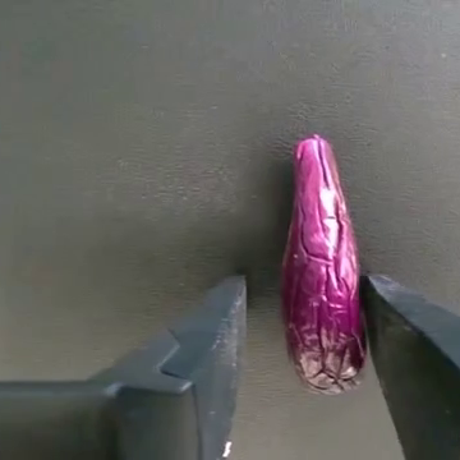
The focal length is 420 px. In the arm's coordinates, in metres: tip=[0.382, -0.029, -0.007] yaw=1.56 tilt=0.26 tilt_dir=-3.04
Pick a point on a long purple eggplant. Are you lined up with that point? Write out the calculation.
Long purple eggplant: at (321, 268)
Spot straight below the gripper: (317, 299)
Error right in the picture ≈ 0.000 m
Error up in the picture ≈ 0.012 m
Picture right, in the arm's axes = (cos(yaw), sin(yaw)) = (cos(1.56), sin(1.56)) = (0.011, 1.000)
Picture up, in the arm's axes = (-sin(yaw), cos(yaw)) = (-1.000, 0.011)
Move = error right × picture right + error up × picture up = 0.000 × (0.011, 1.000) + 0.012 × (-1.000, 0.011) = (-0.012, 0.000) m
Target = tip + move = (0.382, -0.029) + (-0.012, 0.000) = (0.370, -0.029) m
Distance to move = √((-0.012)² + 0.000²) = 0.012 m
Lined up (within 0.02 m)? 0.012 < 0.02, so yes
